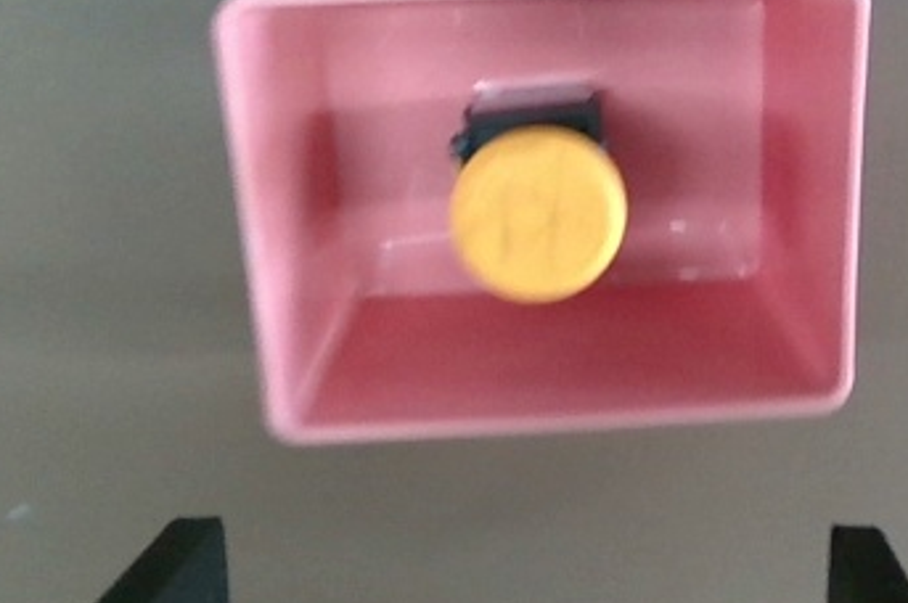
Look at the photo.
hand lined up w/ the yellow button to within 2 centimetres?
Nope
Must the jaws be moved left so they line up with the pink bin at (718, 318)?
Nope
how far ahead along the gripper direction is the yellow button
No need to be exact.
7 centimetres
